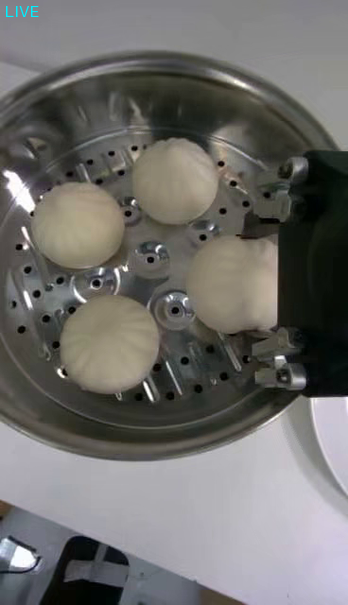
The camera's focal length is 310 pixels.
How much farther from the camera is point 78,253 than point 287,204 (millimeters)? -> 111 mm
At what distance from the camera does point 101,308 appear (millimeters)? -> 242 mm
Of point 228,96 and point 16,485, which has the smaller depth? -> Point 228,96
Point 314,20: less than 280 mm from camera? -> Nope
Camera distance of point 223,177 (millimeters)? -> 293 mm
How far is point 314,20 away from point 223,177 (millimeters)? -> 463 mm
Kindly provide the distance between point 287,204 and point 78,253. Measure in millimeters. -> 175 mm
